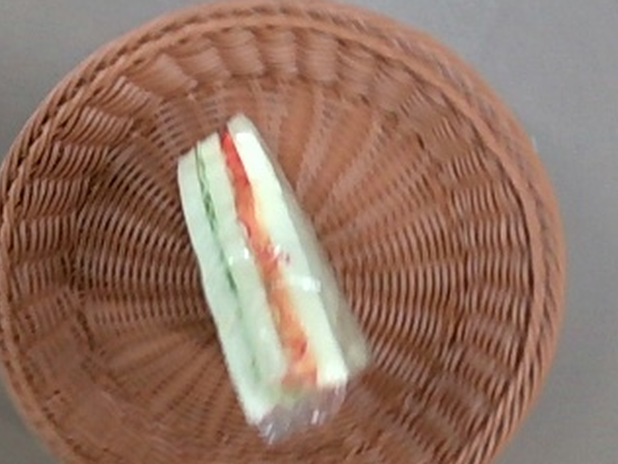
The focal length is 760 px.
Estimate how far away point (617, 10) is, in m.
0.388
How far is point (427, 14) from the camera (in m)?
0.395
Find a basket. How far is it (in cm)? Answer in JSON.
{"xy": [448, 202], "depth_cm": 40.5}
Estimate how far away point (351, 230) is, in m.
0.403
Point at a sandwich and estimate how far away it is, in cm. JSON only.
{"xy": [261, 278], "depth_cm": 33.5}
